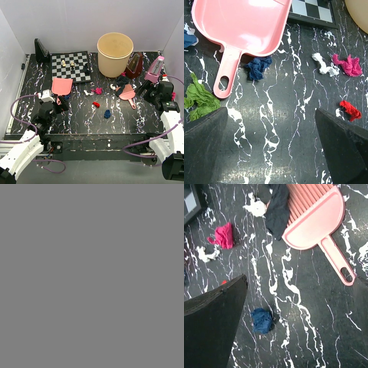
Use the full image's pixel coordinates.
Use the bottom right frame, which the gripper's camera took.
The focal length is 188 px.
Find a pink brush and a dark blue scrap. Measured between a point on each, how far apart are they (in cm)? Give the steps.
Pink brush: at (315, 210), depth: about 29.0 cm
Dark blue scrap: at (262, 320), depth: about 34.4 cm
Offset across the image: about 21.1 cm
Depth offset = 34.4 - 29.0 = 5.4 cm
Total distance = sqrt(offset across the image^2 + depth offset^2) = sqrt(21.1^2 + 5.4^2) = 21.8 cm
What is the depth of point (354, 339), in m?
0.279
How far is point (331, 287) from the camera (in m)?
0.292
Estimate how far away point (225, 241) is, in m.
0.395
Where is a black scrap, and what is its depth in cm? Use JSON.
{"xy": [276, 200], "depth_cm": 28.8}
